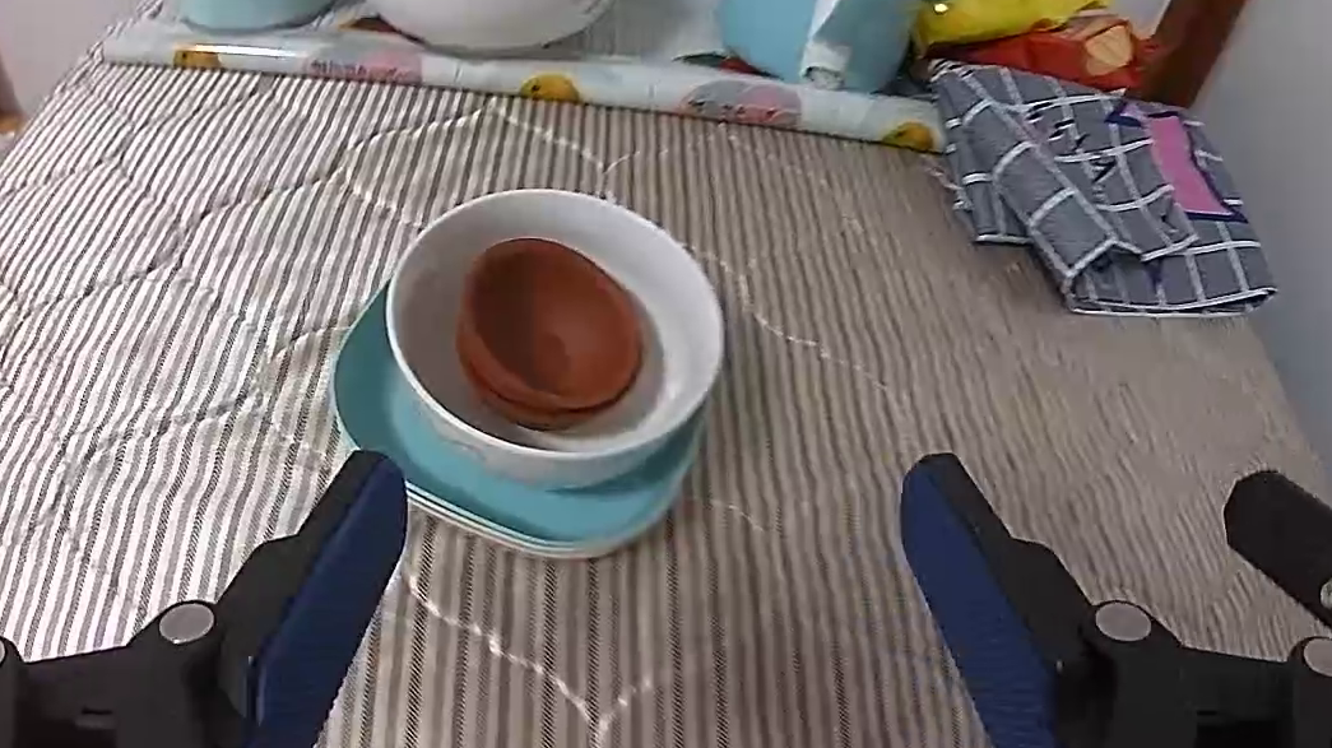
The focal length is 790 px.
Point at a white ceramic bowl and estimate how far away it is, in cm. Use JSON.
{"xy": [687, 381], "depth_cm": 28.8}
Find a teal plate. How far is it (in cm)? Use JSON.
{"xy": [372, 394], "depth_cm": 29.5}
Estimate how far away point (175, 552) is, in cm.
25.0
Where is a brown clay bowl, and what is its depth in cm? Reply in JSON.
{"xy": [548, 333], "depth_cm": 30.3}
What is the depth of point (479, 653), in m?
0.25
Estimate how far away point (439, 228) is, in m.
0.29
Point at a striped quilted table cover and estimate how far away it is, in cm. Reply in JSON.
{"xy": [159, 291], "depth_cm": 33.7}
